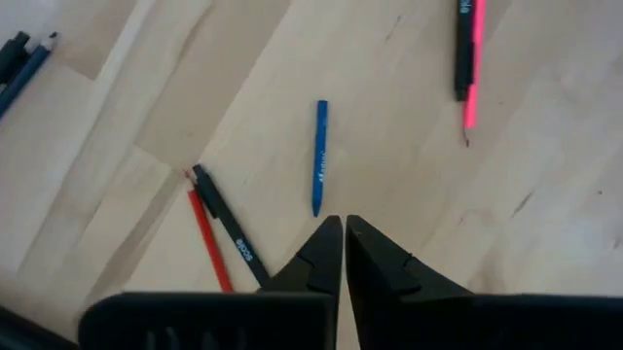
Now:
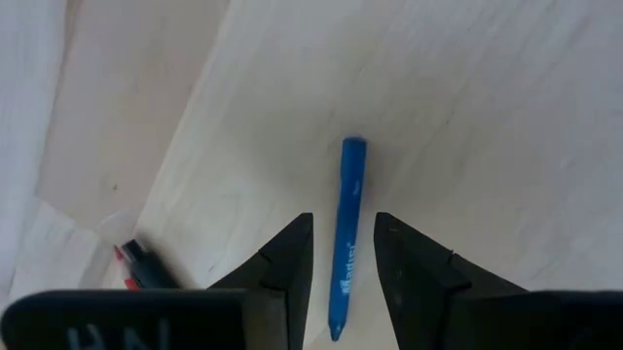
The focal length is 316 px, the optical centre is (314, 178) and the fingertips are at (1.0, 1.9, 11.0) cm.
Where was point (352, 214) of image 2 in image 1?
[323, 136]
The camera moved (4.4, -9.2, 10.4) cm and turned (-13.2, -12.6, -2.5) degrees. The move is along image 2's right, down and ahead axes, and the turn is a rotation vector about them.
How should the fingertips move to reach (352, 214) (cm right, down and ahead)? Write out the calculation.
In image 1: (323, 136)
Lens distortion: small
With the camera's turn undone = (323, 136) rotated by (13.2, 12.6, 2.5) degrees = (401, 57)
Parallax in y = 57 - 214 = -157 px
Pixels from centre = 57 - 178 = -121 px
Depth = (focal length · move down - pixels from centre · move ahead) / parallax = (316 · (-9.2) - (-121) · 10.4) / (-157) = (-2907.2 - (-1258.4)) / (-157) = -1648.8 / (-157) = 10.5 cm
Right of the camera = (x - centre x) · depth / focal length = (352 - 314) · 10.5 / 316 = 1.3 cm
Down from the camera = (y - centre y) · depth / focal length = (214 - 178) · 10.5 / 316 = 1.2 cm
From the fingertips = (right, down, depth) - fingertips = (1.3, 1.2, 10.5) - (1.0, 1.9, 11.0) = (0.3, -0.7, -0.5) cm
Between the fingers? yes
